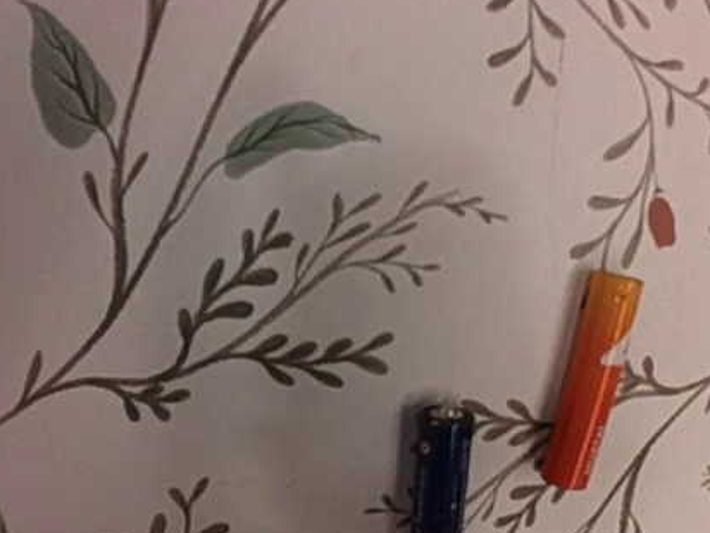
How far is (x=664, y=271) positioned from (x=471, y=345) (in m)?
0.045

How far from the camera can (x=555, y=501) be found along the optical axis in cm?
11.4

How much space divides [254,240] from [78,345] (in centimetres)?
3.9

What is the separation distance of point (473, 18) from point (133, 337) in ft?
0.281

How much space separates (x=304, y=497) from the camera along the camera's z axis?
10.8cm

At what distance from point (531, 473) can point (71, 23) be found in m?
0.127

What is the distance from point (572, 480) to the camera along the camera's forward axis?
0.341 feet

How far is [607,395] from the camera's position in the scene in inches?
4.03

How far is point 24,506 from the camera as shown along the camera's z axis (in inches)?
4.04

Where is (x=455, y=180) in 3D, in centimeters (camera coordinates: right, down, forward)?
(1.8, -1.6, 10.5)

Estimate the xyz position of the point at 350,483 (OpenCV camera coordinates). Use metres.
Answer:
(-0.001, 0.042, 0.109)

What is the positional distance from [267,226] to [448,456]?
0.052 meters

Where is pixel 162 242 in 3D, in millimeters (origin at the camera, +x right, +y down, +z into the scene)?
(-34, -5, 101)

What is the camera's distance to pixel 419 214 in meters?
0.105

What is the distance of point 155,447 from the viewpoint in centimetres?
10.4

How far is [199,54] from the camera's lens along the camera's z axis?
0.098 metres

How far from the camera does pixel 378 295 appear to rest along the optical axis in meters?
0.106

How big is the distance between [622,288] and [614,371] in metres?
0.016
